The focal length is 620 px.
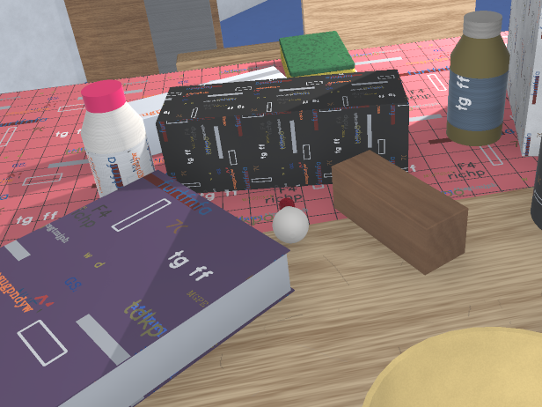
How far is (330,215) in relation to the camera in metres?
0.478

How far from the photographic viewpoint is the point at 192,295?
1.209 ft

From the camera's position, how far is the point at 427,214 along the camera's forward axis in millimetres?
401

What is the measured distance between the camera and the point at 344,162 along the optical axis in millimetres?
464

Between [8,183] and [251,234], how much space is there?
0.913 ft

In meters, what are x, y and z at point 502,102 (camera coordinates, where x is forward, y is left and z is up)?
(0.523, -0.197, 0.086)

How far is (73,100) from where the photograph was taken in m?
0.709

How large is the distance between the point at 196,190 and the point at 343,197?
12.9 centimetres

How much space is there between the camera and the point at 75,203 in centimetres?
53.0

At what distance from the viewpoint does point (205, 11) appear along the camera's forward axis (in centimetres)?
221.6

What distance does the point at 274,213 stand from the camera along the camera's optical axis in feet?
1.602

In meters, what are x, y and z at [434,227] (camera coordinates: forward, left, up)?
(0.392, -0.103, -0.015)

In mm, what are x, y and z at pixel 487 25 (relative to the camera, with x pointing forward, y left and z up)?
(486, -172, 140)

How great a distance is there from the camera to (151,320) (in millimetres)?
355

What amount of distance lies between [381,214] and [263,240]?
0.281 ft
